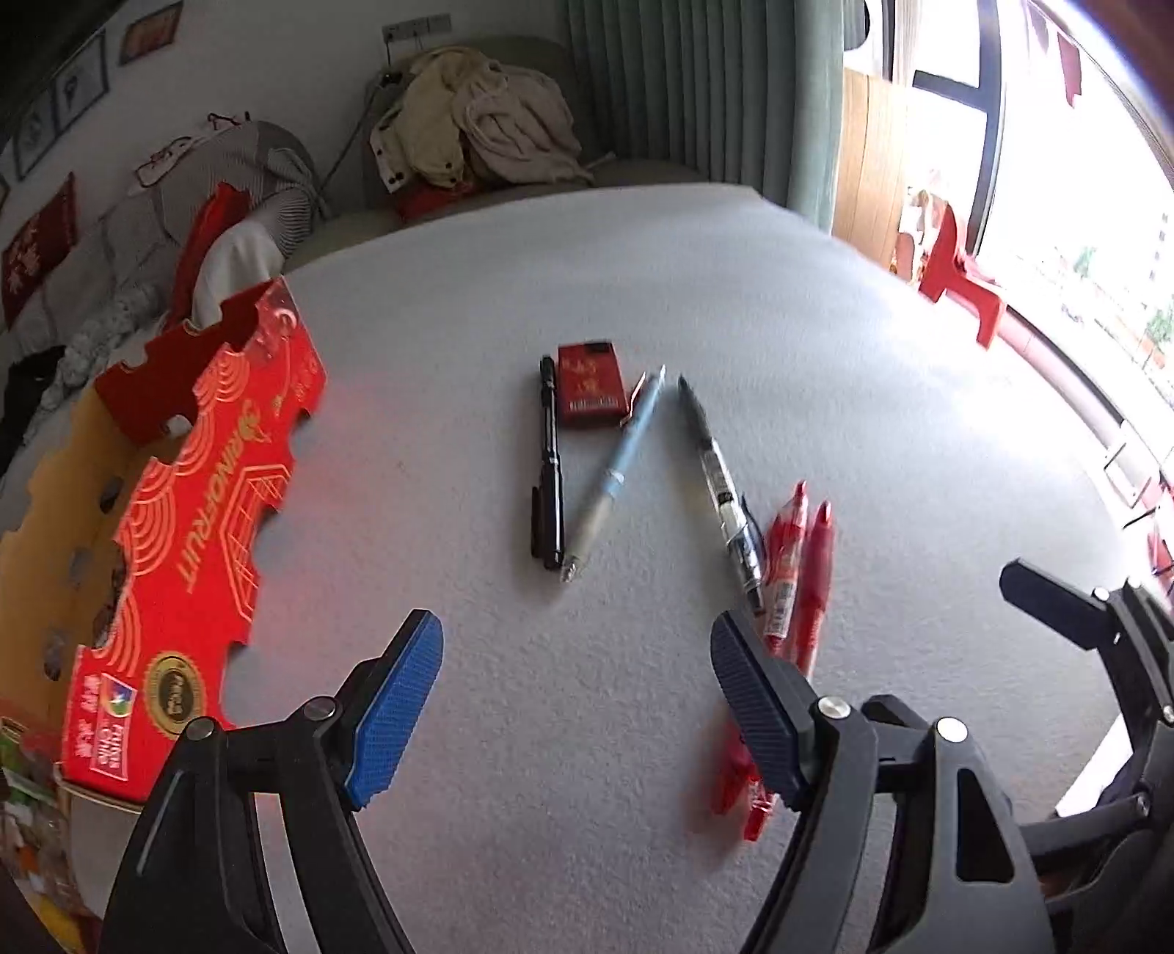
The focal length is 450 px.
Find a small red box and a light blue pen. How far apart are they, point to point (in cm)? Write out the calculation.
Small red box: pixel (591, 386), depth ≈ 23.0 cm
Light blue pen: pixel (617, 470), depth ≈ 19.6 cm
Gap in the image plane ≈ 4.8 cm
Depth gap = 23.0 - 19.6 = 3.4 cm
Total distance = sqrt(gap in the image plane^2 + depth gap^2) = sqrt(4.8^2 + 3.4^2) = 5.9 cm
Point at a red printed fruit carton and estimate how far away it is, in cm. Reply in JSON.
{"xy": [213, 514], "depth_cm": 15.1}
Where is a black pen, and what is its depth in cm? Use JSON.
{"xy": [549, 470], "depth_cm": 20.0}
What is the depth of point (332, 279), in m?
0.424
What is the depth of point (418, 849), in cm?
11.2
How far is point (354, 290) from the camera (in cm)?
38.7
